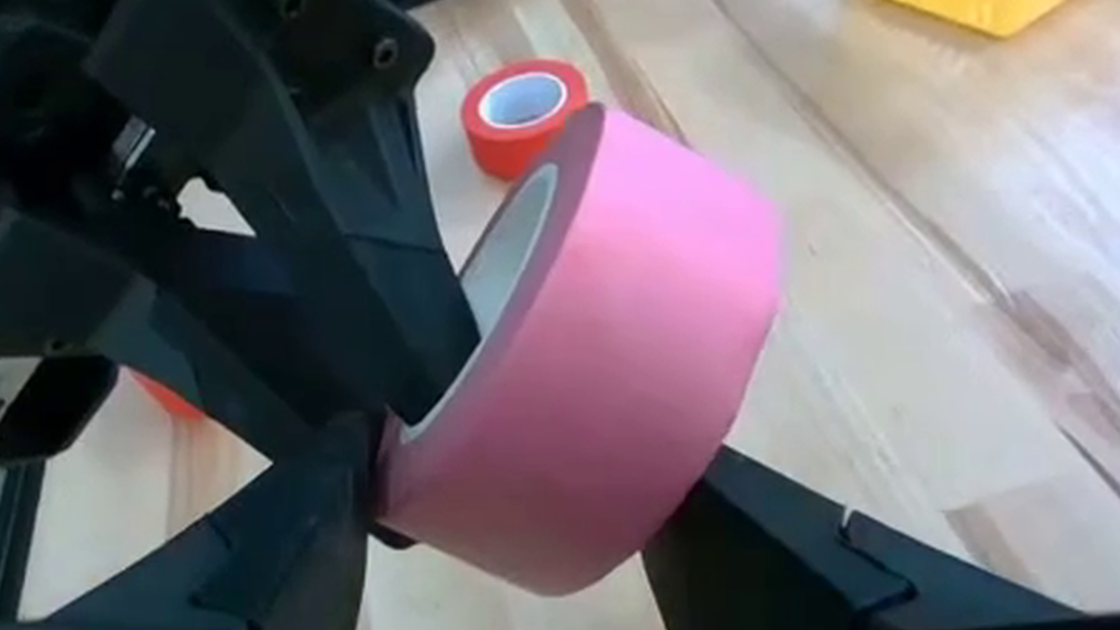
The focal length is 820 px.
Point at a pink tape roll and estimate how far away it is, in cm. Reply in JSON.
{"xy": [621, 273], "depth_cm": 8.3}
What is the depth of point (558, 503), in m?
0.086
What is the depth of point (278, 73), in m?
0.121
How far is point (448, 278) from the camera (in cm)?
12.0
